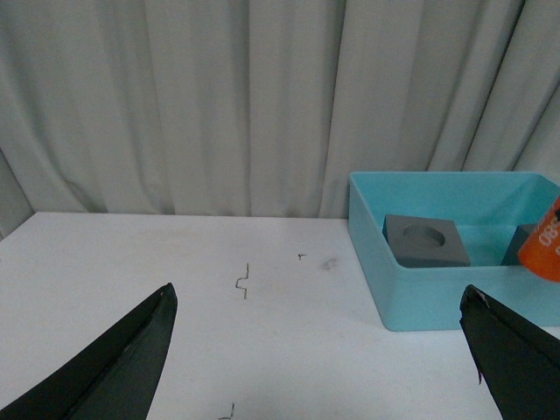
[request] Along the gripper's axis, how far is the orange cylinder at 539,253 ahead of the jaws? Tell me briefly.
[reply] The orange cylinder at 539,253: 18.7 cm.
[request] Say whether the arm needs to shift left or right to align with the orange cylinder at 539,253. Tell me briefly.
[reply] Right, I think.
